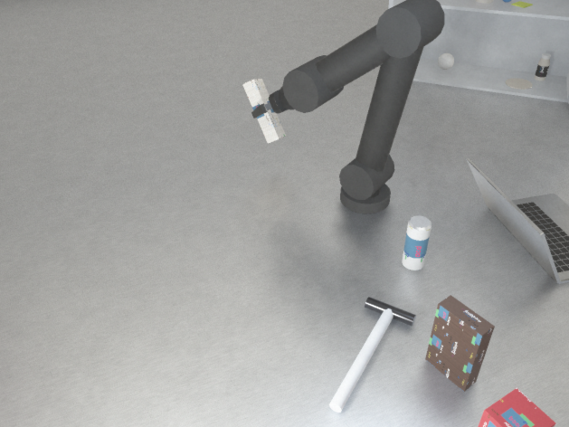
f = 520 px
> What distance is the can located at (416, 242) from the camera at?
121.8 centimetres
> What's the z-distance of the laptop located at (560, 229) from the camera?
136.8 centimetres
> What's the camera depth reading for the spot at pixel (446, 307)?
96.1 centimetres
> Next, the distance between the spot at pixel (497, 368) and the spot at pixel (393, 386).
21.6 centimetres
